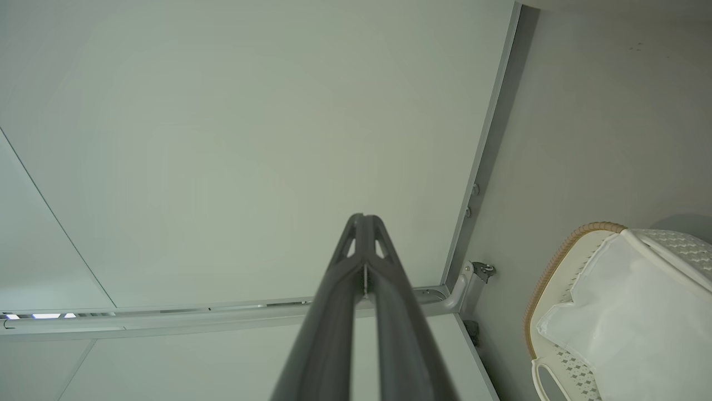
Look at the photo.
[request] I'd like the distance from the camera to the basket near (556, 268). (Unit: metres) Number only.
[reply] 0.424
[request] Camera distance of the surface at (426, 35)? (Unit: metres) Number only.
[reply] 0.595
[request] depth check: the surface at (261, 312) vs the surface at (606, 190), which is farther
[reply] surface at (261, 312)
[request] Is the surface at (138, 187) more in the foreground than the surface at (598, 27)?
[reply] no
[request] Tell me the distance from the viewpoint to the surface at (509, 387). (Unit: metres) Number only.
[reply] 0.754
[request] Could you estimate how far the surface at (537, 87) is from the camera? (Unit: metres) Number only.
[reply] 0.621
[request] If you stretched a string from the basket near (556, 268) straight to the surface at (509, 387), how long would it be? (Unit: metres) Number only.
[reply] 0.552
